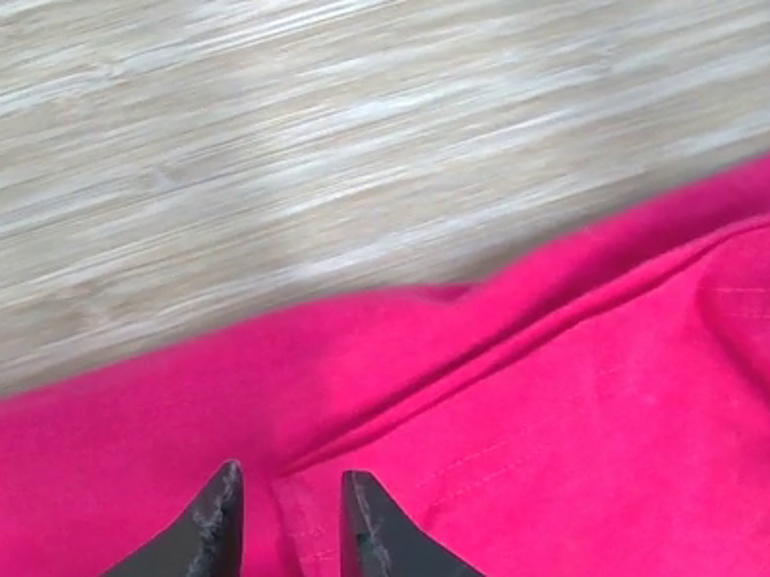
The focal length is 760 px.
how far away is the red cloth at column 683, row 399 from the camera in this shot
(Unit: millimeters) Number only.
196
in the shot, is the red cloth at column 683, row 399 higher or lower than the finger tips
higher
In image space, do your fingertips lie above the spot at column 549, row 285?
no
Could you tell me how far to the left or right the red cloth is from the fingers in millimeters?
right 100
